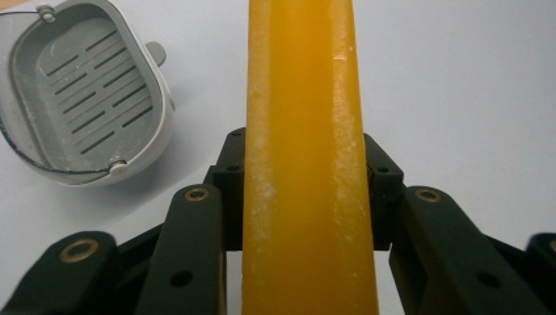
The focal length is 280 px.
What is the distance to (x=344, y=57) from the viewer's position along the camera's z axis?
0.08 m

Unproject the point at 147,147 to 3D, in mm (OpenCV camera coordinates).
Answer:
(-73, -5, 159)

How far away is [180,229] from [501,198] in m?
0.26

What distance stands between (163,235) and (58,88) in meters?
0.18

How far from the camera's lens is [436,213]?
0.226 ft

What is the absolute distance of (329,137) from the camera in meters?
0.08

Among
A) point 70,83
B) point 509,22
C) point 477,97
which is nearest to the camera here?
point 70,83

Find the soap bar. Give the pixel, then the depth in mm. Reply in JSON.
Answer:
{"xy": [302, 158], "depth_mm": 75}

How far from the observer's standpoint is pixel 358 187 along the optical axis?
0.242ft

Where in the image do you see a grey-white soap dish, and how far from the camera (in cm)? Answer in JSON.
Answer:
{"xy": [84, 99], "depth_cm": 18.4}

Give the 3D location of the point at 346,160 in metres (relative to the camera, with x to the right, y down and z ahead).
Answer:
(0.019, 0.001, 0.075)

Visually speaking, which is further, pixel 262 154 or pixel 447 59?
pixel 447 59

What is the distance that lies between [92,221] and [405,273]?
199 mm

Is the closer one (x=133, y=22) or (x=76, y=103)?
(x=76, y=103)

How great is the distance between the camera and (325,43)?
8.4 centimetres

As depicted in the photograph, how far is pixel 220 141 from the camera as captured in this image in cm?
21.8

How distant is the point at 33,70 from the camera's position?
0.626 feet

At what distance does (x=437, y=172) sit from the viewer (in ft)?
0.74

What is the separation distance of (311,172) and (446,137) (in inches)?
8.24
